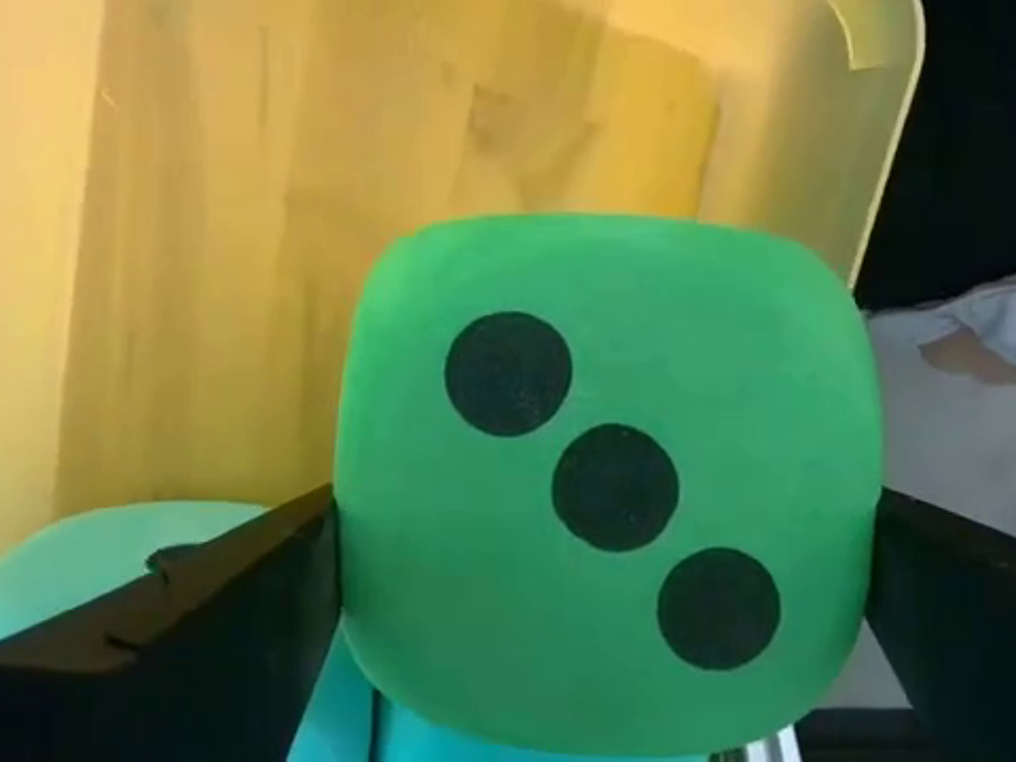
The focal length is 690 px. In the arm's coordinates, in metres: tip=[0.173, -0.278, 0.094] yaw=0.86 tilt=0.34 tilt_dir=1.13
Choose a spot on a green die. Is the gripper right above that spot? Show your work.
Green die: at (610, 443)
Spot straight below the gripper: (602, 506)
Error right in the image ~ -0.004 m
Error up in the image ~ 0.015 m
Image right, in the arm's axes = (cos(yaw), sin(yaw)) = (cos(0.86), sin(0.86)) = (0.652, 0.758)
Image up, in the arm's axes = (-sin(yaw), cos(yaw)) = (-0.758, 0.652)
Move = error right * image right + error up * image up = -0.004 * (0.652, 0.758) + 0.015 * (-0.758, 0.652) = (-0.014, 0.007) m
Goal = tip + move = (0.173, -0.278) + (-0.014, 0.007) = (0.159, -0.271) m
Distance to move = sqrt((-0.014)**2 + 0.007**2) = 0.016 m
Lined up (within 0.02 m)? 0.016 < 0.02, so yes
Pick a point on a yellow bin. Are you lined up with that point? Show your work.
Yellow bin: at (149, 166)
Spot straight below the gripper: (602, 506)
Error right in the image ~ -0.078 m
Error up in the image ~ 0.057 m
Image right, in the arm's axes = (cos(yaw), sin(yaw)) = (cos(0.86), sin(0.86)) = (0.652, 0.758)
Image up, in the arm's axes = (-sin(yaw), cos(yaw)) = (-0.758, 0.652)
Move = error right * image right + error up * image up = -0.078 * (0.652, 0.758) + 0.057 * (-0.758, 0.652) = (-0.094, -0.022) m
Goal = tip + move = (0.173, -0.278) + (-0.094, -0.022) = (0.079, -0.300) m
Distance to move = sqrt((-0.094)**2 + (-0.022)**2) = 0.097 m
Lined up (within 0.02 m)? 0.097 >= 0.02, so no
